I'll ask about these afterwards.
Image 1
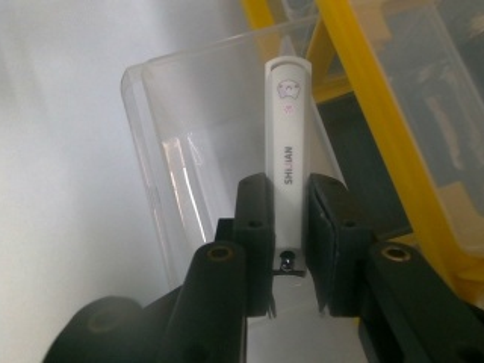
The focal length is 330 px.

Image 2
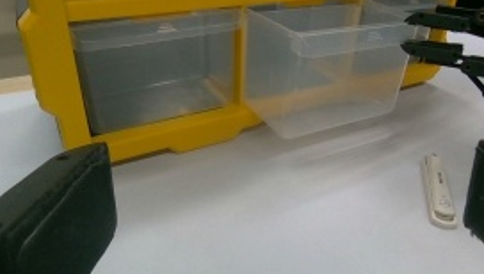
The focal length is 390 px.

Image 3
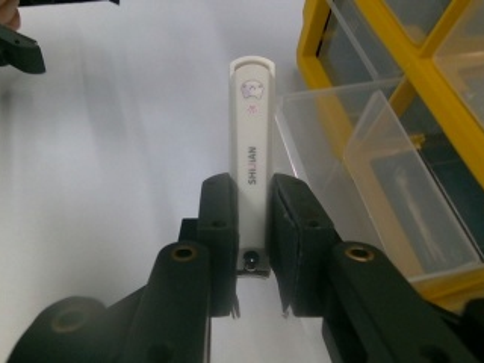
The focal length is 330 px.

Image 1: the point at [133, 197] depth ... 24 cm
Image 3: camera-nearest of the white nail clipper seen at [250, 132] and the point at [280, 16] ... The white nail clipper seen at [250, 132]
